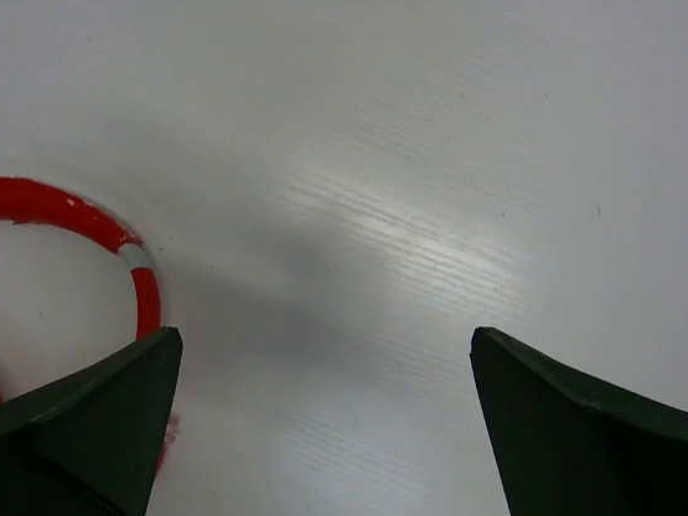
The red headband at pixel 46,207 sits 26.6 cm from the camera.
Looking through the camera, the point at 301,398 is about 28.6 cm away.
Weighing the point at 143,476 against the point at 221,305 for camera distance, the nearer is the point at 143,476.
Along the camera's viewing axis, the point at 167,34 is 27.0 cm out.
The distance from the camera to the point at 464,292 is 28.7 cm.
